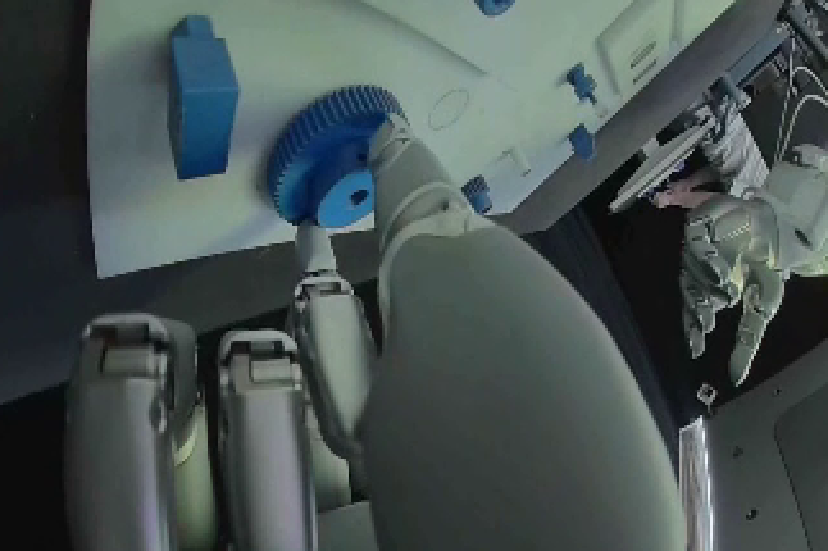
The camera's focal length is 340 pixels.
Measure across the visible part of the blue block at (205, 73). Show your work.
Physical size ≈ 3.0 cm
Edges: (205, 16), (205, 175)
Size in pixels = 175 - 16 = 159 px
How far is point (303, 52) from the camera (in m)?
0.089
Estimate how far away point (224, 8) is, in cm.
6.4
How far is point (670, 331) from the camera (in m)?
2.095
